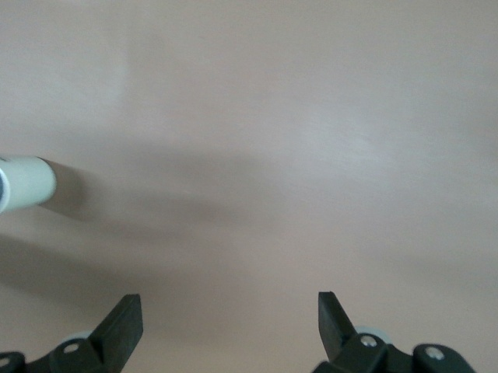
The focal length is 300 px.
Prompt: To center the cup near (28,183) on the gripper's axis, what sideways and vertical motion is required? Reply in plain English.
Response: Aligning the claw with the cup near (28,183) in gripper coordinates takes 303 millimeters left and 36 millimeters up.

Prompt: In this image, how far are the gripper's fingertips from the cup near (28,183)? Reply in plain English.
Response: Measured at the fingertips, my distance to the cup near (28,183) is 406 millimeters.

